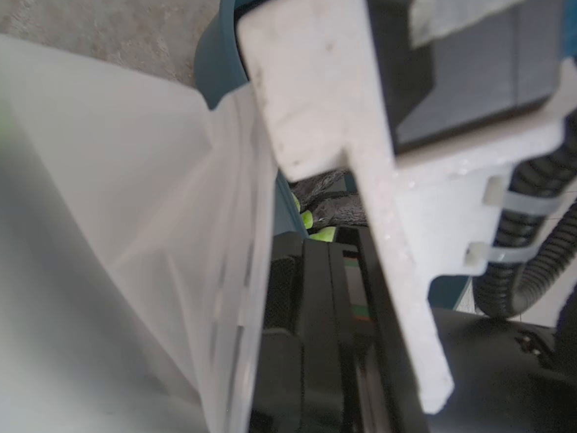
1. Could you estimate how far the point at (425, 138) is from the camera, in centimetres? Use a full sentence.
From the lens, the point at (425, 138) is about 6.8 centimetres away.
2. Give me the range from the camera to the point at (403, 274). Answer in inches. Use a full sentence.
The point at (403, 274) has a depth from the camera of 3.0 inches.
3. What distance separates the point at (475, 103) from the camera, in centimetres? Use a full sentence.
The distance from the camera to the point at (475, 103) is 6.6 centimetres.
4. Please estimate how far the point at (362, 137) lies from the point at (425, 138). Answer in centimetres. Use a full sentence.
The distance from the point at (362, 137) to the point at (425, 138) is 1.1 centimetres.
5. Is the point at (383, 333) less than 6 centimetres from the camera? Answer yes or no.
no
